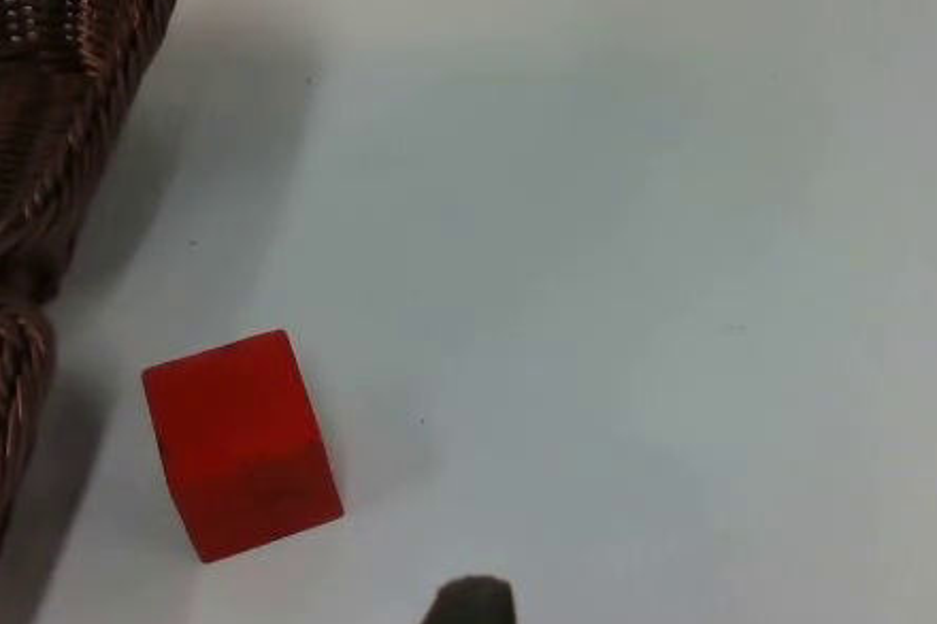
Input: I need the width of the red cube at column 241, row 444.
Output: 1.8 inches
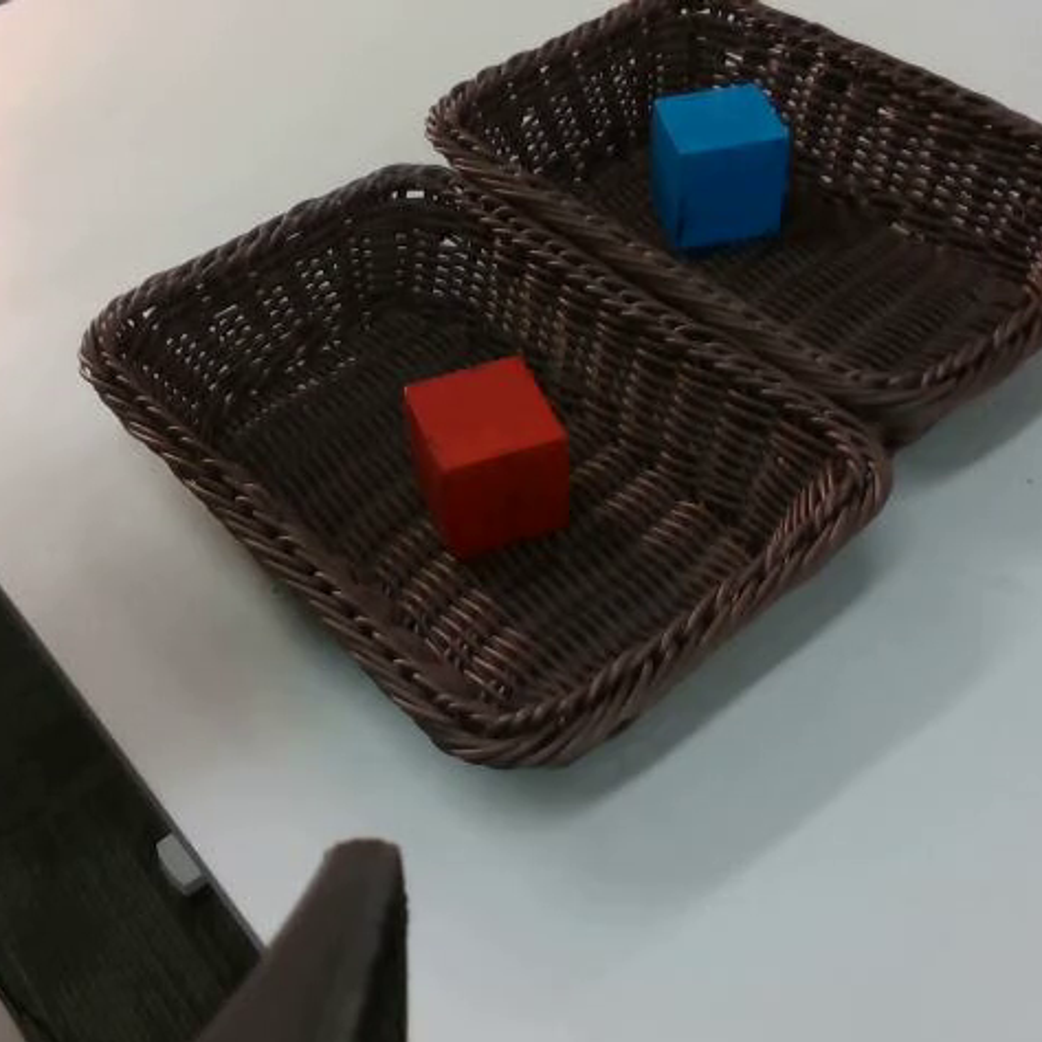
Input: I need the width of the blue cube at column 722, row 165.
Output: 2.5 inches
